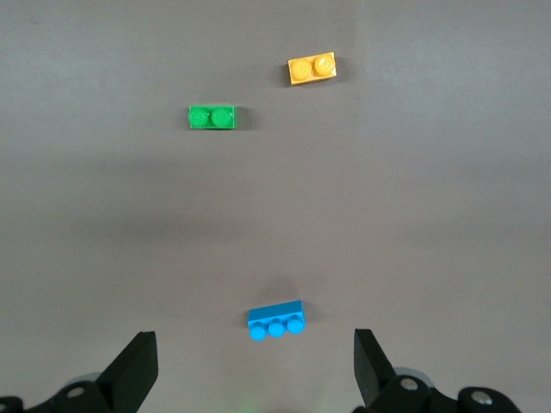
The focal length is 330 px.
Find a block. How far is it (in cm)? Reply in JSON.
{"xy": [272, 320], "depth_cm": 57.1}
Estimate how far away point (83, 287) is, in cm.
59.5
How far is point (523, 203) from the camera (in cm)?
54.1
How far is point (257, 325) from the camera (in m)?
0.57
